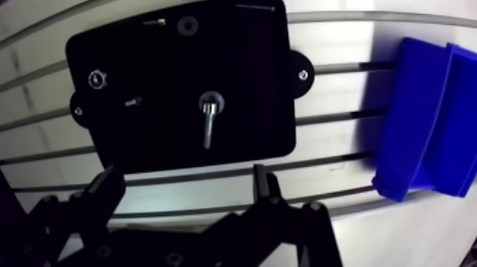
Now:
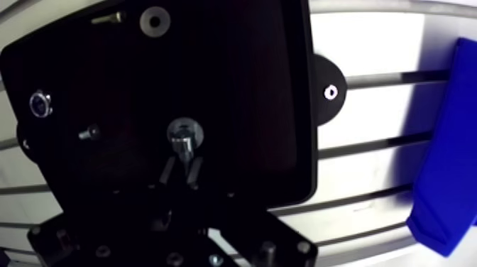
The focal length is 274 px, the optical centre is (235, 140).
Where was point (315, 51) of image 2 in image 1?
[291, 48]
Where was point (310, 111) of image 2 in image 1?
[289, 87]
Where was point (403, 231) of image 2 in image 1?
[371, 194]
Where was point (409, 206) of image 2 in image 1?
[373, 171]
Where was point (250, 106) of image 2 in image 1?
[249, 84]
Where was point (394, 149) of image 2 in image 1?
[356, 121]
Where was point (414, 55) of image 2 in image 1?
[367, 50]
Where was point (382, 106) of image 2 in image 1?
[344, 87]
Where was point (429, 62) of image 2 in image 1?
[379, 56]
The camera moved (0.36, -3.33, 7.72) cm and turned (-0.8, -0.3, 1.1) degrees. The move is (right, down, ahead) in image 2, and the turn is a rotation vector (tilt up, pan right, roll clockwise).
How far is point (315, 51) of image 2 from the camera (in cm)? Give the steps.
Match in image 1: (291, 48)
Lens distortion: too large to triangulate
Estimated depth ≈ 14.9 cm
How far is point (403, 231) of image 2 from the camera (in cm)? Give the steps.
Match in image 1: (371, 194)
Lens distortion: too large to triangulate
Estimated depth ≈ 23.1 cm
